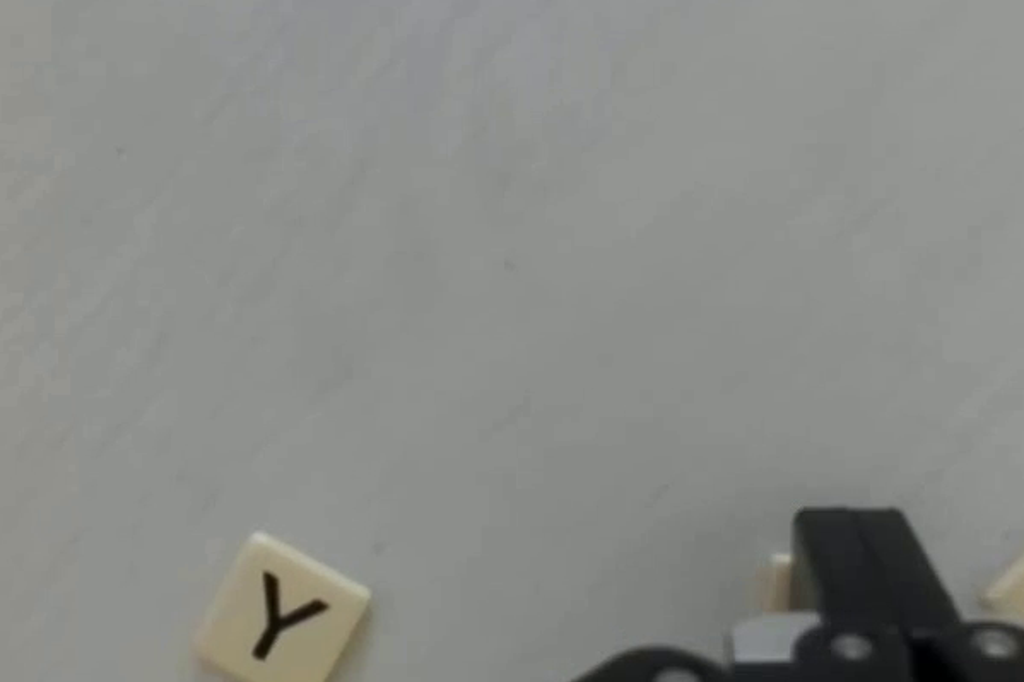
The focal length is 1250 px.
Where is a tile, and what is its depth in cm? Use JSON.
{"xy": [288, 612], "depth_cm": 17.2}
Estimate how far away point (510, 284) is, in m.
0.175
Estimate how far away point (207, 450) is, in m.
0.174
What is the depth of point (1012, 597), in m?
0.178
